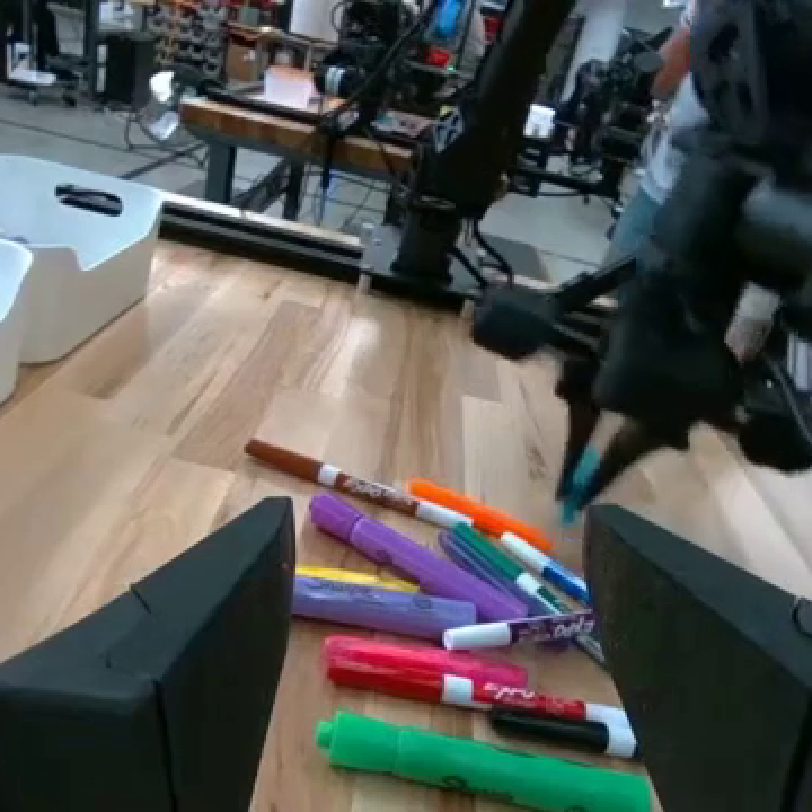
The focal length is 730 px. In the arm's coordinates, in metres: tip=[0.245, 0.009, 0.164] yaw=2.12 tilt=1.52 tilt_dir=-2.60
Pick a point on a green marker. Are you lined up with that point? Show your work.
Green marker: at (456, 763)
Spot straight below the gripper: below the image
Gap right in the image ≈ 0.045 m
Gap up in the image ≈ 0.094 m
Image right, in the arm's axes = (cos(yaw), sin(yaw)) = (cos(2.12), sin(2.12)) = (-0.522, 0.853)
Image up, in the arm's axes = (-sin(yaw), cos(yaw)) = (-0.853, -0.522)
Move = gap right * image right + gap up * image up = 0.045 * (-0.522, 0.853) + 0.094 * (-0.853, -0.522) = (-0.104, -0.011) m
Goal = tip + move = (0.245, 0.009) + (-0.104, -0.011) = (0.141, -0.002) m
Distance to move = sqrt((-0.104)^2 + (-0.011)^2) = 0.105 m
Lined up (within 0.02 m)? 0.105 >= 0.02, so no
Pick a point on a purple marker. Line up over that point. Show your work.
Purple marker: at (371, 537)
Spot straight below the gripper: below the image
Gap right in the image ≈ 0.009 m
Gap up in the image ≈ 0.216 m
Image right, in the arm's axes = (cos(yaw), sin(yaw)) = (cos(2.12), sin(2.12)) = (-0.522, 0.853)
Image up, in the arm's axes = (-sin(yaw), cos(yaw)) = (-0.853, -0.522)
Move = gap right * image right + gap up * image up = 0.009 * (-0.522, 0.853) + 0.216 * (-0.853, -0.522) = (-0.189, -0.105) m
Goal = tip + move = (0.245, 0.009) + (-0.189, -0.105) = (0.056, -0.096) m
Distance to move = sqrt((-0.189)^2 + (-0.105)^2) = 0.216 m
Lined up already (within 0.02 m)? 0.216 >= 0.02, so no
